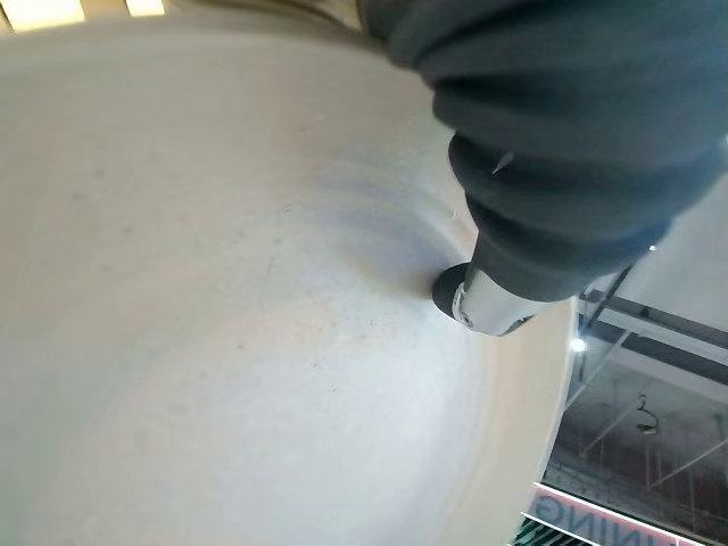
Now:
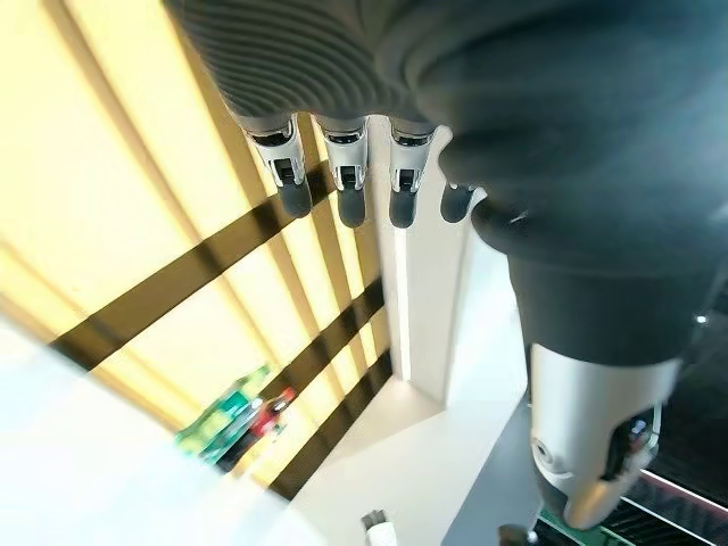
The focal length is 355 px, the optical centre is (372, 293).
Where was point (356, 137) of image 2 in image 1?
moved
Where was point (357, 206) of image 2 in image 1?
moved
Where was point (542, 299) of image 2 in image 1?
on the gripper
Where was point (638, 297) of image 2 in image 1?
on the gripper
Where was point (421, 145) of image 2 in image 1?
moved
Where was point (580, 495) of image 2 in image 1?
moved
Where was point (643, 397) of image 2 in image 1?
on the gripper
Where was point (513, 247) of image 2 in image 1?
on the gripper
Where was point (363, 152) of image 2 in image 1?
moved
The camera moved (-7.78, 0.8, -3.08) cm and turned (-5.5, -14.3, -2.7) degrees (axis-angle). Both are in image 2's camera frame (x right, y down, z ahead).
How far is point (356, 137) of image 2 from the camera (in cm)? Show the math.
In image 1: it moved, so can't triangulate
Depth by eye ≈ 13.4 cm
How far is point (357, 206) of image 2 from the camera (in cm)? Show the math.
In image 1: it moved, so can't triangulate
Depth by eye ≈ 16.8 cm
